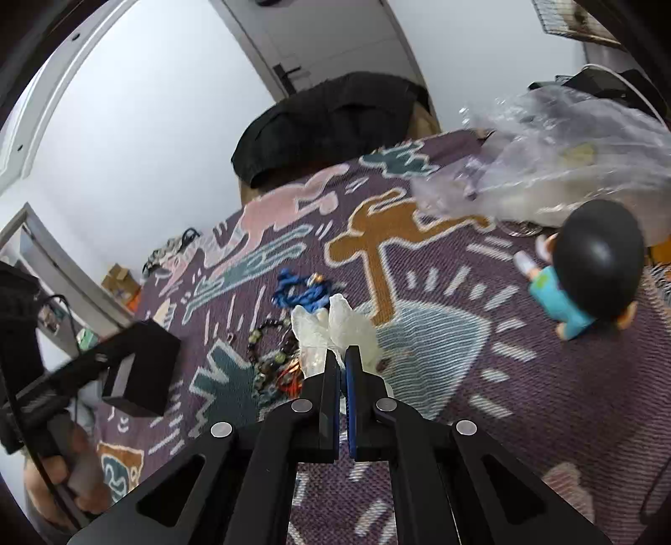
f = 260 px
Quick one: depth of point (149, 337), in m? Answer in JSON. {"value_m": 0.256}
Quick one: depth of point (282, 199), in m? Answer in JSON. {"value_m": 0.411}
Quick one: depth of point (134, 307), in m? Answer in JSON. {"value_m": 2.062}
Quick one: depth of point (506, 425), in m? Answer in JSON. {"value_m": 0.109}
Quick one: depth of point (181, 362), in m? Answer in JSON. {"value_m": 0.278}
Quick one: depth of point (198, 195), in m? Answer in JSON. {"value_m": 1.575}
